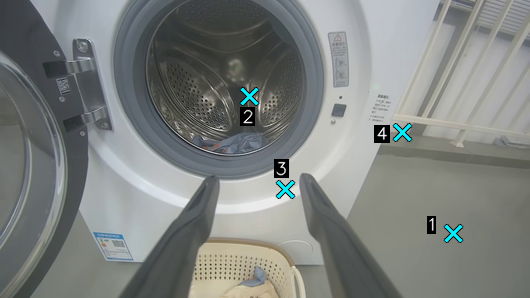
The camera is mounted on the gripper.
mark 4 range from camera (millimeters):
1429
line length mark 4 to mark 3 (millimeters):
1378
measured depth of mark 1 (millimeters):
716
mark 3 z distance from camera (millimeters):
422
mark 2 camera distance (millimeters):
646
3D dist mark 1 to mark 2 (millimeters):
879
